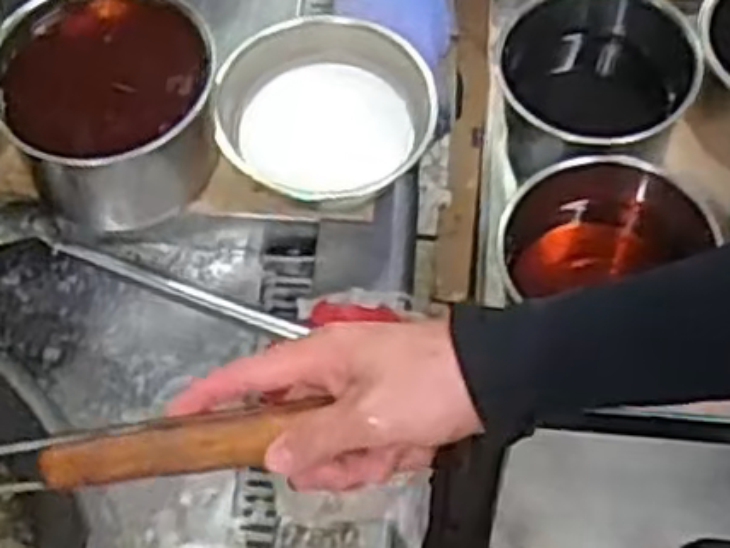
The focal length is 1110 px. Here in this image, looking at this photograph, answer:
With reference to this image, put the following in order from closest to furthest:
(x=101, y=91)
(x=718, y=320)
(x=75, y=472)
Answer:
(x=718, y=320) → (x=75, y=472) → (x=101, y=91)

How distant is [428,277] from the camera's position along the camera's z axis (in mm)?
1730

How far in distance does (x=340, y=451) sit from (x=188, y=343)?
366mm

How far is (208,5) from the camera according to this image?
107.7cm

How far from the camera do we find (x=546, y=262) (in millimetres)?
873

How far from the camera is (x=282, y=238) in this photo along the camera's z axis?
924mm

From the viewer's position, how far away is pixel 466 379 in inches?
21.52

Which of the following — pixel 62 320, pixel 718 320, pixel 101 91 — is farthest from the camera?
pixel 62 320

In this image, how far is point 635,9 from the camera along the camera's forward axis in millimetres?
905

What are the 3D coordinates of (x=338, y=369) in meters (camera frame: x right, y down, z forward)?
(-0.013, 0.048, 0.562)

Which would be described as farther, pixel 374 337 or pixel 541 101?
pixel 541 101

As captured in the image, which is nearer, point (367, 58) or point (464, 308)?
point (464, 308)

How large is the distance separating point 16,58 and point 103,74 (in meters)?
0.065

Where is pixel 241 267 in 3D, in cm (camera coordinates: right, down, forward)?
(-10.4, -0.6, 93.5)

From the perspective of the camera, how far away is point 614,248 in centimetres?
87.6

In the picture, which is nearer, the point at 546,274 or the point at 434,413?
the point at 434,413

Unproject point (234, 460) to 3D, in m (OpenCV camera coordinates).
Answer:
(-0.069, 0.097, 0.589)

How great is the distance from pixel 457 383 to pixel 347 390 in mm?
55

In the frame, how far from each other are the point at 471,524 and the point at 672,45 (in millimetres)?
775

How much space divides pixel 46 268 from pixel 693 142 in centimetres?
54.5

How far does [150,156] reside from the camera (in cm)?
83.0

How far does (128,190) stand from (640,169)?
0.387m

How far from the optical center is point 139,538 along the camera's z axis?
0.830 meters
